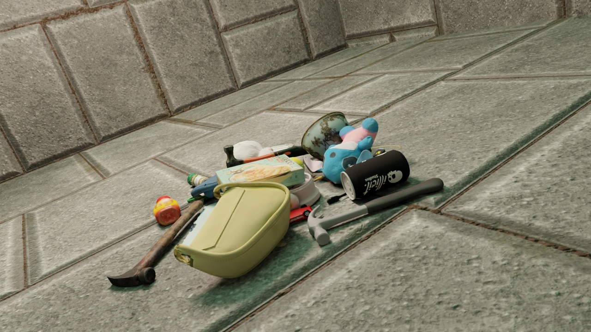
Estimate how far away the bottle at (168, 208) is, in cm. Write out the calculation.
Opposite edges: (165, 195), (165, 225)
True size ≈ 8.8 cm
Size in the image = 225 - 195 = 30 px
Focal length ≈ 420 px
Distance = focal length · true size / size in the image = 420 · 8.8 / 30 = 123.2 cm
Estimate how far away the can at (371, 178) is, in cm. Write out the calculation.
Opposite edges: (343, 187), (407, 161)
True size ≈ 16.2 cm
Size in the image = √((407 - 343)² + (187 - 161)²) = 69 px
Distance = focal length · true size / size in the image = 420 · 16.2 / 69 = 98.6 cm
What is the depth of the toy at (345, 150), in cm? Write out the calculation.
Opposite edges: (374, 118), (330, 181)
True size ≈ 20.3 cm
Size in the image = √((374 - 330)² + (181 - 118)²) = 77 px
Distance = focal length · true size / size in the image = 420 · 20.3 / 77 = 110.7 cm
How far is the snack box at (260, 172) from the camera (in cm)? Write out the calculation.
Opposite edges: (215, 172), (304, 172)
True size ≈ 22.1 cm
Size in the image = 304 - 215 = 89 px
Distance = focal length · true size / size in the image = 420 · 22.1 / 89 = 104.3 cm
